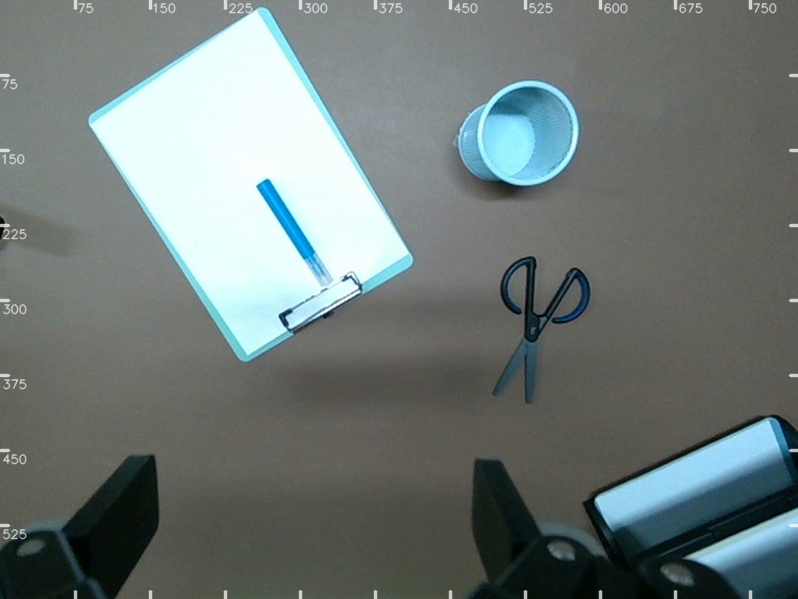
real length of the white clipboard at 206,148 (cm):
31.0
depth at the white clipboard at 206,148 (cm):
56.7
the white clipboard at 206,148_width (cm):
22.1
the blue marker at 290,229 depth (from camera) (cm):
56.4
